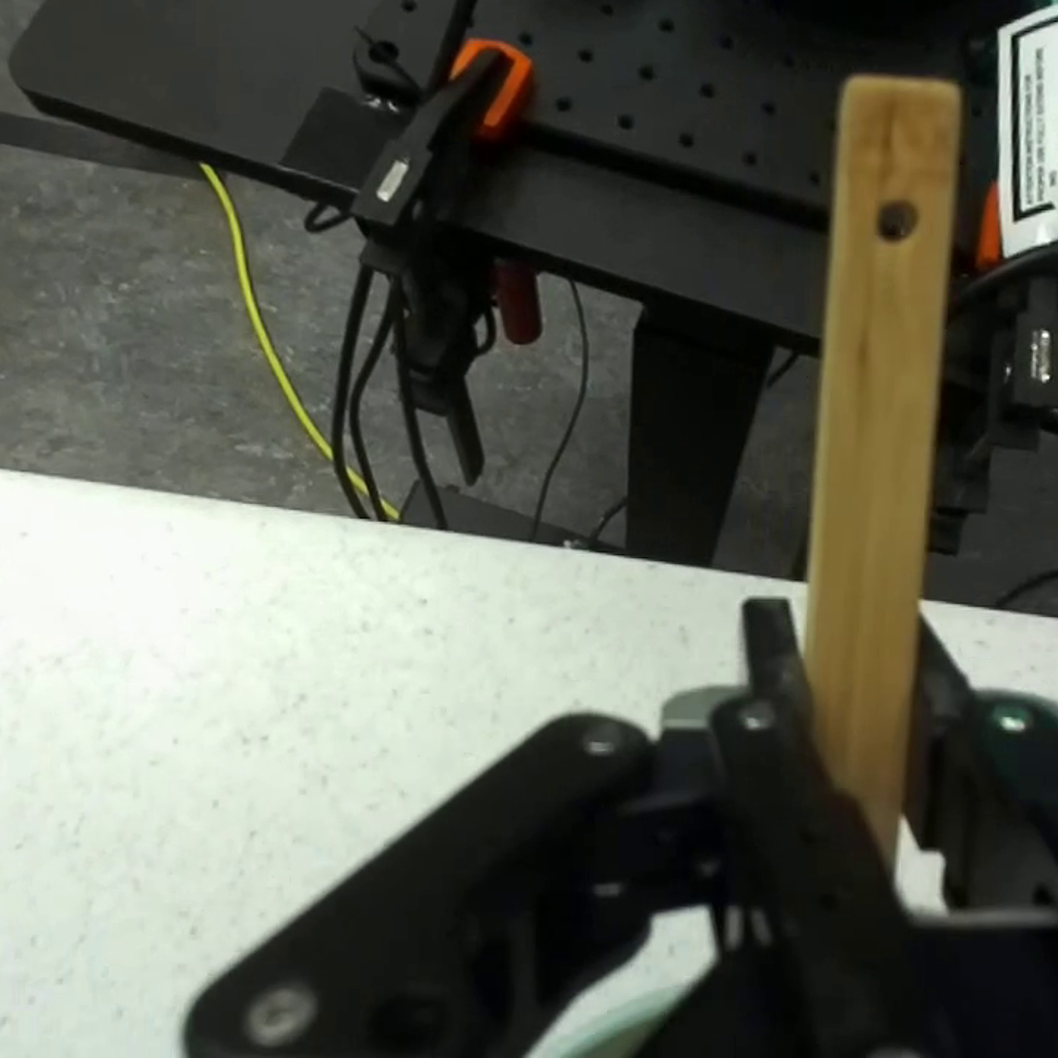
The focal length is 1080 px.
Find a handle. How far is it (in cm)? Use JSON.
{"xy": [879, 381], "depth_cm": 12.9}
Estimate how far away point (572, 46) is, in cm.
42.1
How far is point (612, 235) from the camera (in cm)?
40.7
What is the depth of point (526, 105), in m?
0.412
